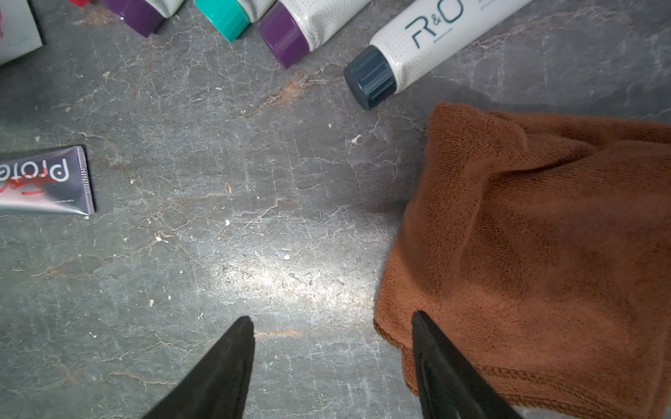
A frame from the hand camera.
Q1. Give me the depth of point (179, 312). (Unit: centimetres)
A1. ~19.9 cm.

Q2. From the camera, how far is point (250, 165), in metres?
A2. ~0.174 m.

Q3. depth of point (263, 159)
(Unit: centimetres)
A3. ~17.2 cm.

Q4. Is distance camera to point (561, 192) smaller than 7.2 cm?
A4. No.

